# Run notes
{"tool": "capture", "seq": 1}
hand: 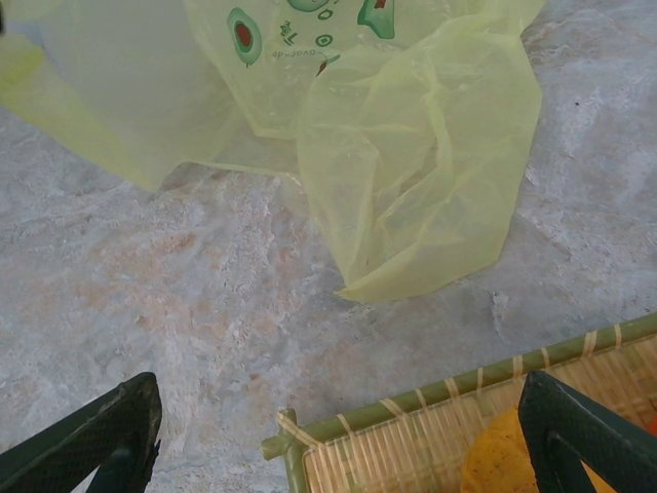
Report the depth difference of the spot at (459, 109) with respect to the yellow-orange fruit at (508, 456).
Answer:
Roughly 98 millimetres.
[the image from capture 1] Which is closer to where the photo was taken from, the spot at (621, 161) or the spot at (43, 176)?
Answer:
Should be the spot at (621, 161).
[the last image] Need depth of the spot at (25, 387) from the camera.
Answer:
Somewhere near 261 millimetres.
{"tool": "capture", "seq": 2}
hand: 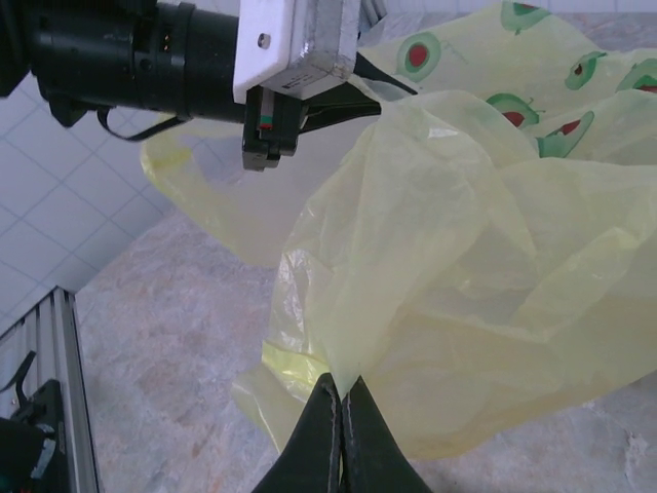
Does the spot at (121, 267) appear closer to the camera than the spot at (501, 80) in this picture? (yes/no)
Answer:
no
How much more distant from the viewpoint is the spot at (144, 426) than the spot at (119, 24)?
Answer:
by 192 millimetres
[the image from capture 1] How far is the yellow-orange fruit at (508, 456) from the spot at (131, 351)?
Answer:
Best guess: 223 millimetres.
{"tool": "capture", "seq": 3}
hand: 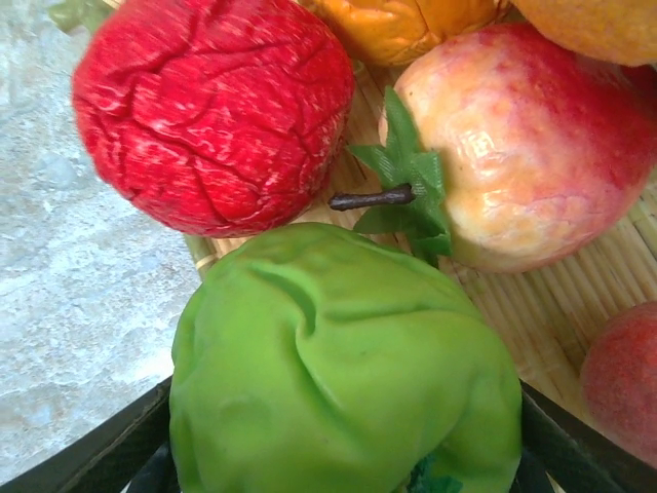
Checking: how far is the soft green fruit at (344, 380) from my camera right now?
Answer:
It's roughly 61 millimetres from the lens.
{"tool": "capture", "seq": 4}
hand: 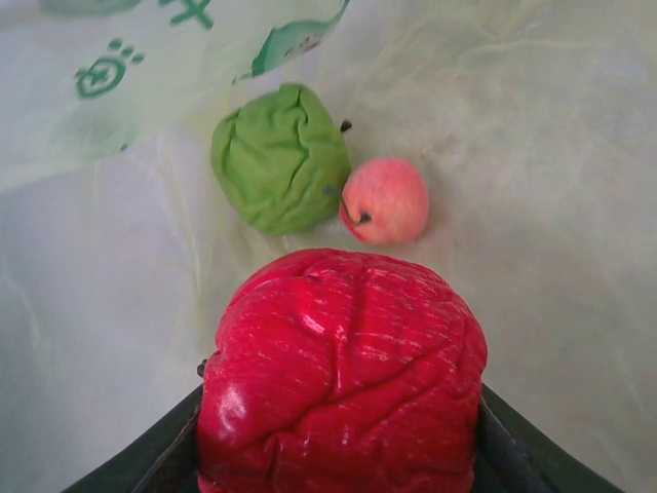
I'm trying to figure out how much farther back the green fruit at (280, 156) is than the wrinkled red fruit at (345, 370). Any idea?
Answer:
105 millimetres behind.
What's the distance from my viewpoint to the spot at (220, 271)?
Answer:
Approximately 249 millimetres.
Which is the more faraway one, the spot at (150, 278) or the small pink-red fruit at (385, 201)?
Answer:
The spot at (150, 278), by depth.
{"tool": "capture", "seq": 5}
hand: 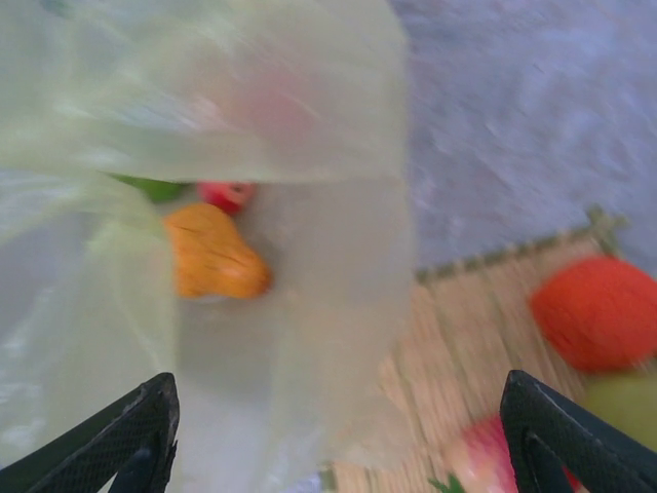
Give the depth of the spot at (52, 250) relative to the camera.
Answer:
Depth: 361 millimetres.
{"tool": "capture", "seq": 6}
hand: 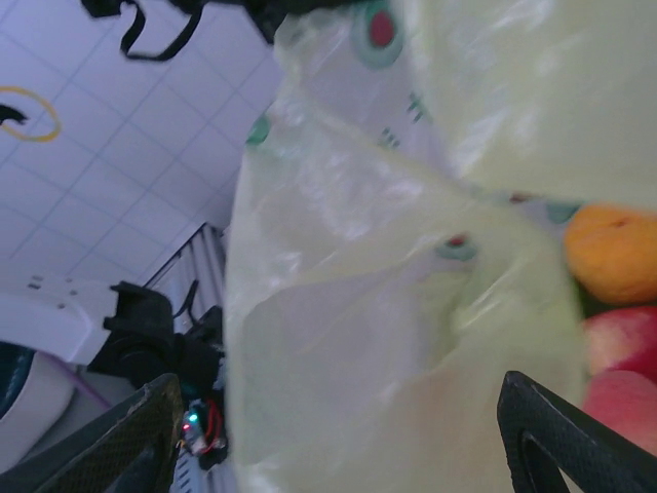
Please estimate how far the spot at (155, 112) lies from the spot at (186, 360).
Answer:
Close to 376 millimetres.
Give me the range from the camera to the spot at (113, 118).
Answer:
Close to 572 millimetres.
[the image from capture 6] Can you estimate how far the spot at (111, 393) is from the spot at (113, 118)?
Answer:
Best guess: 411 millimetres.
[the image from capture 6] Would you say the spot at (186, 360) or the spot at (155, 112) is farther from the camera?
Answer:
The spot at (155, 112), I'd say.
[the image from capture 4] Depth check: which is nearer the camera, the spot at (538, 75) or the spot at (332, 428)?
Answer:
It's the spot at (332, 428).
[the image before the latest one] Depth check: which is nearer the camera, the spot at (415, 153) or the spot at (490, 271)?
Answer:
The spot at (490, 271) sits closer.
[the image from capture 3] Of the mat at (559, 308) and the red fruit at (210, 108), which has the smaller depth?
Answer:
Pretty sure it's the red fruit.
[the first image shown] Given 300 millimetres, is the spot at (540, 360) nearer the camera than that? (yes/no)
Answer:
yes
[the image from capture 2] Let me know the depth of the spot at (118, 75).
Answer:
The camera is 198 millimetres from the spot at (118, 75).
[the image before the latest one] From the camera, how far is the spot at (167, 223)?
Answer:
270 millimetres or so.
